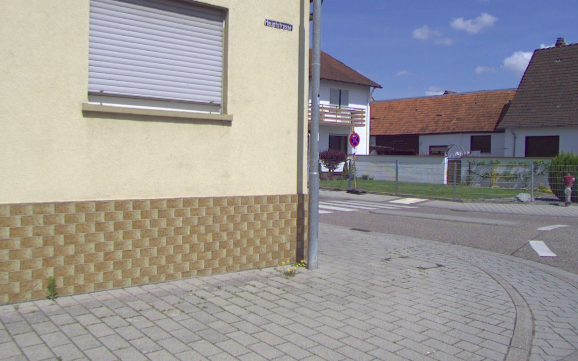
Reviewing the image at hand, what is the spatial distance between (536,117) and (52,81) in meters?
28.8

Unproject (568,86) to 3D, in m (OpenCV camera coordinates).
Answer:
(15.31, -5.00, 28.55)

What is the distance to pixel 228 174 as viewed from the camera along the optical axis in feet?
20.2

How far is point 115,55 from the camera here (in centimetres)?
529

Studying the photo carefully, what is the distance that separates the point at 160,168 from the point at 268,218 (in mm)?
1620

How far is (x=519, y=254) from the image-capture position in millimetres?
8549

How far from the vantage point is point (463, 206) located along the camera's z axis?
55.1 feet

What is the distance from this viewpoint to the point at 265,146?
6.49 metres

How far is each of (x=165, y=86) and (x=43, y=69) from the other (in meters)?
1.36

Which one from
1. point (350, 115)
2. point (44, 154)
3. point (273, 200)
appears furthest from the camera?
point (350, 115)

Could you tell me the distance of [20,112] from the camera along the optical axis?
462 cm

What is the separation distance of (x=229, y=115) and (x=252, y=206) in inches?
45.4

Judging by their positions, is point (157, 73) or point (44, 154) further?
point (157, 73)

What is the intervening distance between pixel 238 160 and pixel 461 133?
102ft

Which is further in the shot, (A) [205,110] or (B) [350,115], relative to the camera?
(B) [350,115]

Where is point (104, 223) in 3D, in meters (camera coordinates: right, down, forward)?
(-1.94, 0.43, 5.13)

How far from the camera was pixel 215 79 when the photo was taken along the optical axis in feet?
19.9

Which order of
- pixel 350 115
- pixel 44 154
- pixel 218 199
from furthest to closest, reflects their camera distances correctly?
1. pixel 350 115
2. pixel 218 199
3. pixel 44 154

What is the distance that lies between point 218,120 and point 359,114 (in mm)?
26309

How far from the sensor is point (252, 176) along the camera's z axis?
638 cm

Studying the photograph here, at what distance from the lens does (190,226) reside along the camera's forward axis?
577 cm

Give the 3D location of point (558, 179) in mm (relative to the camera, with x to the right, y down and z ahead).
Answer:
(9441, -36, 18355)

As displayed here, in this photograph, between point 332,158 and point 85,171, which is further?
point 332,158
